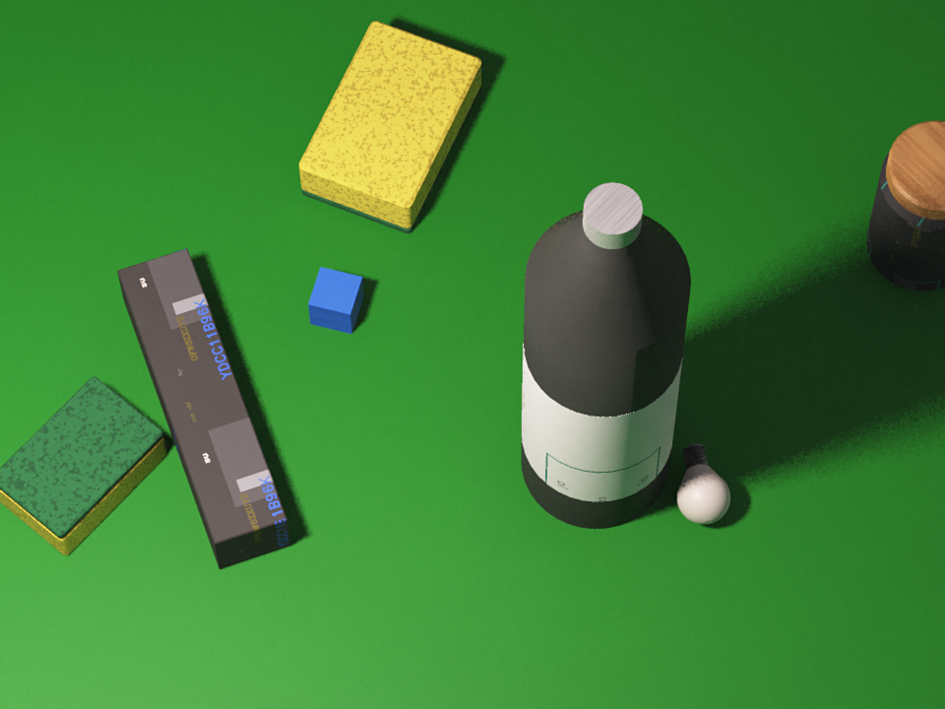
1. Depth reading at the sponge near (80, 465) (feet)?
About 6.3 ft
2. Say the depth of the bulb near (702, 488). (in feet)
About 6.3 ft
3. From the camera's point of view, is the bottle near (601, 360) more than 11 ft away?
No
